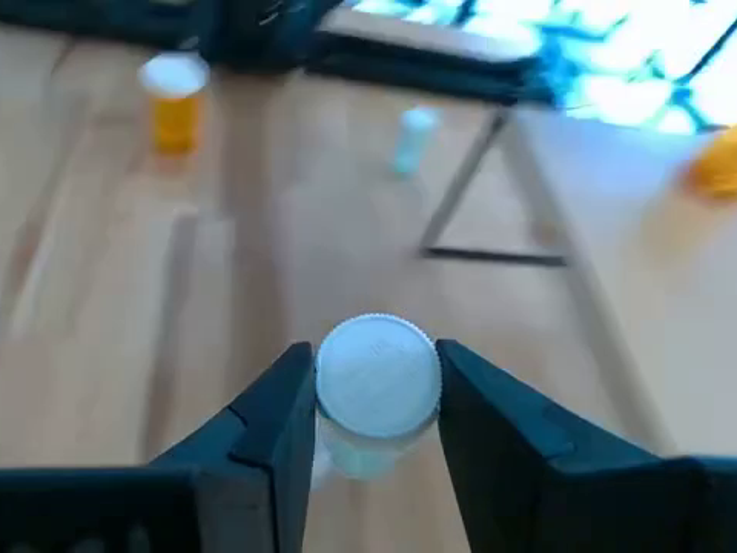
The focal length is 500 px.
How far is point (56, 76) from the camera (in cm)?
44.5
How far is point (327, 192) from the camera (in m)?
0.43
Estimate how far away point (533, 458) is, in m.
0.06
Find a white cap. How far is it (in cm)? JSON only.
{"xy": [376, 361], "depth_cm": 9.9}
